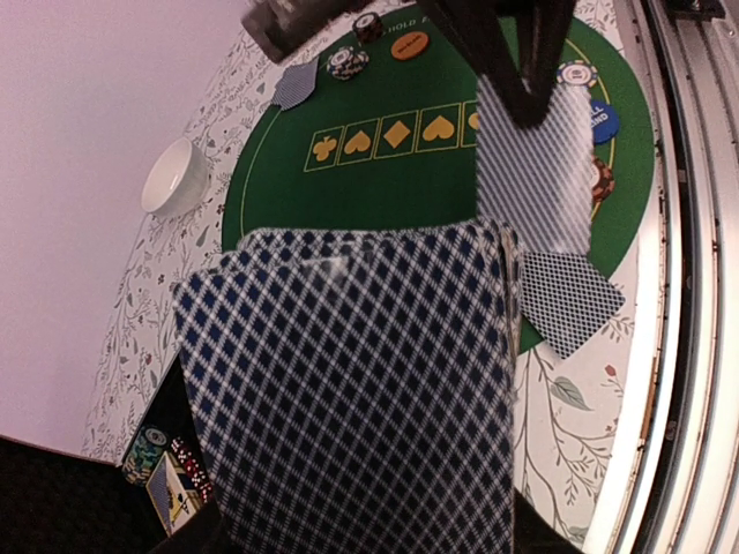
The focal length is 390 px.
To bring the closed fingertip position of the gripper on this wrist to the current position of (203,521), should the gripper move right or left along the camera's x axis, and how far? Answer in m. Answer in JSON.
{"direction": "left", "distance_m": 0.031}

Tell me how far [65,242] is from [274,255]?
633mm

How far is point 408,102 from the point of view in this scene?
1.262ft

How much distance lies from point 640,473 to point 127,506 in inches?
19.82

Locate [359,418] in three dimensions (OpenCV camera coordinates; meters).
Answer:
(-0.001, 0.024, 0.062)

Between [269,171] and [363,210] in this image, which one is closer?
[363,210]

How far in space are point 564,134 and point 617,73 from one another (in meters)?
0.212

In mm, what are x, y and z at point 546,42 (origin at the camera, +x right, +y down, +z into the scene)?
(80, -103, 142)

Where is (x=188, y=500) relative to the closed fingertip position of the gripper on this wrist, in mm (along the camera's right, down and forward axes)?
(-178, 176, 227)

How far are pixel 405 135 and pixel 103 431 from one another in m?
0.606

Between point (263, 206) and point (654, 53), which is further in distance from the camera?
point (263, 206)

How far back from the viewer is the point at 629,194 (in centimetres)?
24.4

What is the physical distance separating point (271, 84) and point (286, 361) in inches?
22.99

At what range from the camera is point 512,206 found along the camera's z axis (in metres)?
0.172

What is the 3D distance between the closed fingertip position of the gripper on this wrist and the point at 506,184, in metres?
0.139

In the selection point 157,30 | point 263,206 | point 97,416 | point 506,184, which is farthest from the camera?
point 157,30

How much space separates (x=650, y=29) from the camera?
29.0cm

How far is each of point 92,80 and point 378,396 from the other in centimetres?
70.7

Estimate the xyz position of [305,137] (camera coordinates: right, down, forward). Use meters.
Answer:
(-0.073, -0.161, 0.449)

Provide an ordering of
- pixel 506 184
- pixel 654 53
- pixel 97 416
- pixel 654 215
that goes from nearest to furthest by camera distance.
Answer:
1. pixel 506 184
2. pixel 654 215
3. pixel 654 53
4. pixel 97 416

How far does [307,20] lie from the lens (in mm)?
123

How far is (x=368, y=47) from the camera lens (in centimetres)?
45.5

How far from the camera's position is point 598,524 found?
18.9 centimetres

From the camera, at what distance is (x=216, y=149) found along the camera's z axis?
0.557 m

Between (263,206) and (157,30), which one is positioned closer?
(263,206)

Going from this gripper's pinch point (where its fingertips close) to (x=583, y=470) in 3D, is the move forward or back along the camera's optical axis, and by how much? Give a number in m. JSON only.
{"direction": "forward", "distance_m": 0.112}

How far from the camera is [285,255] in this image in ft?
0.213
